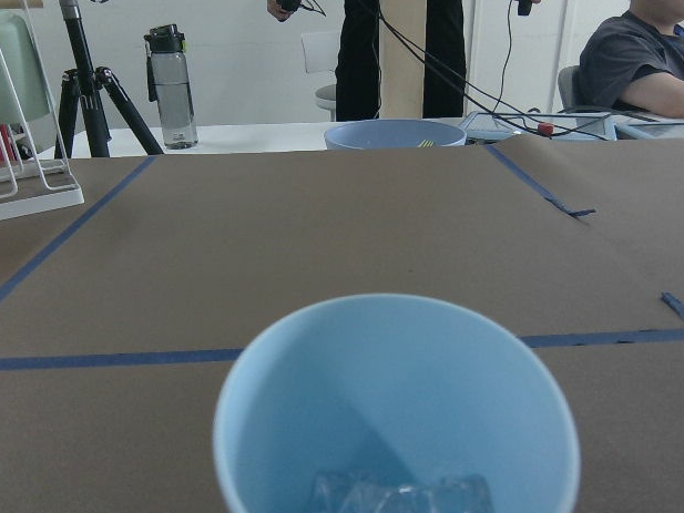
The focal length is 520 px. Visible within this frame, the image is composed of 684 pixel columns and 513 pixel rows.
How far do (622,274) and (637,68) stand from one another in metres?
1.142

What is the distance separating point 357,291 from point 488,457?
0.166 m

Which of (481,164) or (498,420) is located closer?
(498,420)

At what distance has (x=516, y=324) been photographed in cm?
28.2

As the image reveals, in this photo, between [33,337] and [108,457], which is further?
[33,337]

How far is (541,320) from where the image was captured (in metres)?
0.284

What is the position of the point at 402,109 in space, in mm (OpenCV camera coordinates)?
(138, -334, 1169)

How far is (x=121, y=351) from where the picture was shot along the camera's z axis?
26.9 cm

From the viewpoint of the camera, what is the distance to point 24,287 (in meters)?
0.333

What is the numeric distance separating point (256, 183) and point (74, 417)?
1.055 feet

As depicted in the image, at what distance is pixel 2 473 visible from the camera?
20.0cm

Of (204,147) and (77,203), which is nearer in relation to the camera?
(77,203)

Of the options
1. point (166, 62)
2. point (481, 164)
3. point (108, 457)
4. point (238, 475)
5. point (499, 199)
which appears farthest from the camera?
point (166, 62)

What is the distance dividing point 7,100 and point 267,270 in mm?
300

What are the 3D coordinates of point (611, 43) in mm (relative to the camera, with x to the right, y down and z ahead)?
(679, -537, 1293)

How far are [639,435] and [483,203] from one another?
0.267 meters

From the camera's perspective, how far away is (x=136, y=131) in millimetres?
798

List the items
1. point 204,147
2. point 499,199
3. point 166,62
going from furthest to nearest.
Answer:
point 204,147, point 166,62, point 499,199

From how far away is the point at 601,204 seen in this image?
17.35 inches

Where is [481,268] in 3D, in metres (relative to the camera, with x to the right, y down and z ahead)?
(0.092, 0.008, 0.341)

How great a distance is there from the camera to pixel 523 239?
1.247ft

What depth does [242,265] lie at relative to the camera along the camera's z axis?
0.354m

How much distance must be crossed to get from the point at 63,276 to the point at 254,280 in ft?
0.428
